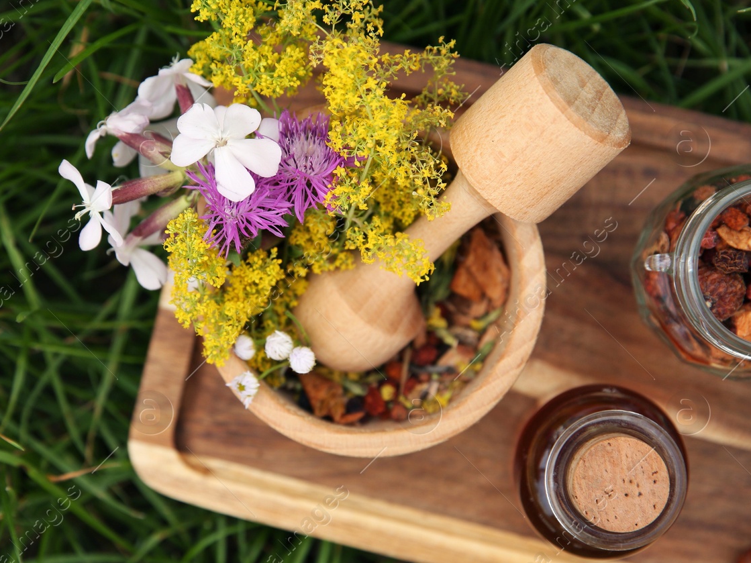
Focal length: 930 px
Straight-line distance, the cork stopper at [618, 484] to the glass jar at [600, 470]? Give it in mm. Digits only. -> 6
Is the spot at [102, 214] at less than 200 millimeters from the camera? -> nope
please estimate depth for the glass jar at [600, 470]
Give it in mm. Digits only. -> 278
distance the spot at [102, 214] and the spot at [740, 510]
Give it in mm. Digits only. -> 242
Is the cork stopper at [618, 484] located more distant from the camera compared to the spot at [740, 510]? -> nope
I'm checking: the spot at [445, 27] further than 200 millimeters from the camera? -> yep
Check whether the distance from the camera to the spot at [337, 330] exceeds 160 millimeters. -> yep
